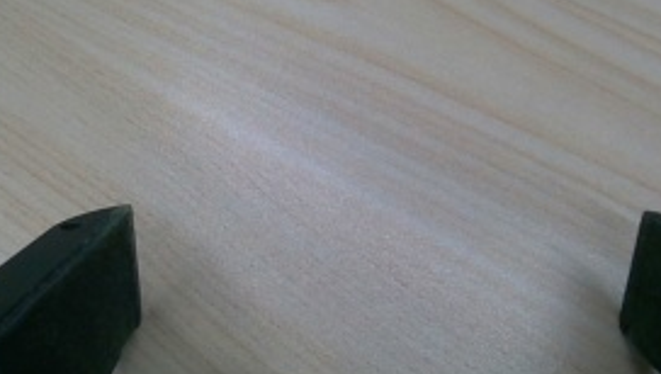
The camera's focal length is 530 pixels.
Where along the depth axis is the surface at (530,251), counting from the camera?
The surface at (530,251) sits 10.5 centimeters from the camera.
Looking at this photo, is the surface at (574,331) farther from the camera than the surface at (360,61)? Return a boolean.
False
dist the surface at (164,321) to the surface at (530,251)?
The surface at (530,251) lies at a distance from the surface at (164,321) of about 7.2 centimeters.
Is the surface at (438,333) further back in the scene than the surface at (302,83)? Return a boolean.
False
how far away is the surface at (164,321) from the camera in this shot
The estimated depth of the surface at (164,321) from the camera is 9.8 centimeters.
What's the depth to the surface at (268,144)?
The distance from the camera to the surface at (268,144) is 11.6 centimeters.
